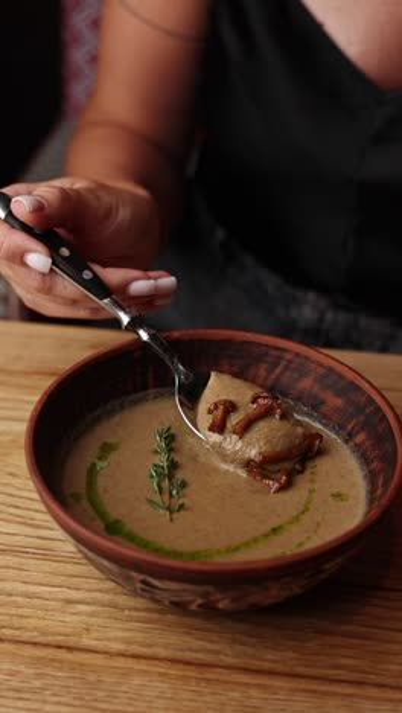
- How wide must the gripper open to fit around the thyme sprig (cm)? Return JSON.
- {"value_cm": 1.5}
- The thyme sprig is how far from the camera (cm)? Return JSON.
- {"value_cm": 60.3}
